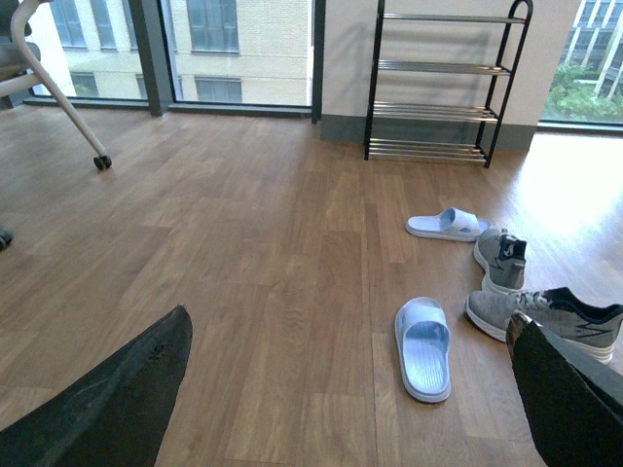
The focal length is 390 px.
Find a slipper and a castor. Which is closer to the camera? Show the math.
Slipper: pixel (422, 346), depth ≈ 73.4 cm
Castor: pixel (101, 161), depth ≈ 148.8 cm
Depths: 73.4 < 148.8
Closer: slipper
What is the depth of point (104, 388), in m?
0.070
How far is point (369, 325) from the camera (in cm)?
81.2
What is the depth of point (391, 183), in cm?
141.3
